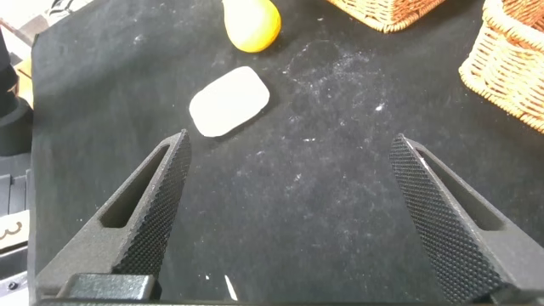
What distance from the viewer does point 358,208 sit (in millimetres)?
225

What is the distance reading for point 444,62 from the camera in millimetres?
268

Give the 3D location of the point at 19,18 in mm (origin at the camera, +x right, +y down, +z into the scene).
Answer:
(-1742, -956, 1909)

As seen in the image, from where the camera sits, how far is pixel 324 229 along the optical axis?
0.737ft

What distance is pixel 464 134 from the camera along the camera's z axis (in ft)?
0.750

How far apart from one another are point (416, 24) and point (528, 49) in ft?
0.442

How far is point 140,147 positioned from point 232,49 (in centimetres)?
17.6

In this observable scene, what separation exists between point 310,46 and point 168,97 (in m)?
0.195

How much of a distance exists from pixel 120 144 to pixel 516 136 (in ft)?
1.337

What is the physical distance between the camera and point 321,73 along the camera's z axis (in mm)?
307

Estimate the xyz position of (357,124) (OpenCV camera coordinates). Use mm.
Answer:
(83, -30, 263)

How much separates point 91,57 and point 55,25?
0.745ft

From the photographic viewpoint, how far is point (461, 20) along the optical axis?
285 mm

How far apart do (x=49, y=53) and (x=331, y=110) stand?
58.5 centimetres

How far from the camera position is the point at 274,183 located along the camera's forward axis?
25.8cm

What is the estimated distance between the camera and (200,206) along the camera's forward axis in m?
0.270

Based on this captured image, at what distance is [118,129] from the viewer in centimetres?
36.5

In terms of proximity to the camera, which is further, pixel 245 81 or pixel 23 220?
pixel 23 220

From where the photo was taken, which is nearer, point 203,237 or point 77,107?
point 203,237

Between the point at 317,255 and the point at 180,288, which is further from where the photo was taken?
the point at 180,288

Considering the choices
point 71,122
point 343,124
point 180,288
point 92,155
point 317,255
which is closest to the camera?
point 317,255

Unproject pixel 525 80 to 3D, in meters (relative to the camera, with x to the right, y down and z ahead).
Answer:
(0.188, -0.055, 0.201)

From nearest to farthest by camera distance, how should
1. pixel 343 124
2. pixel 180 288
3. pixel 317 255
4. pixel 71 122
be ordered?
1. pixel 317 255
2. pixel 180 288
3. pixel 343 124
4. pixel 71 122
